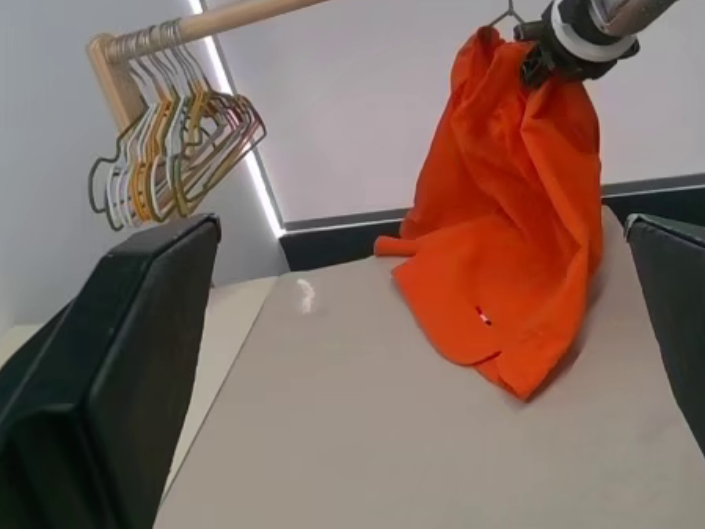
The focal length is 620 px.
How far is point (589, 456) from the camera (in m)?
0.359
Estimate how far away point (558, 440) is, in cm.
37.7
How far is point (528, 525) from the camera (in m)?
0.327
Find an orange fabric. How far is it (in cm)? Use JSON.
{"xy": [500, 240], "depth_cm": 60.4}
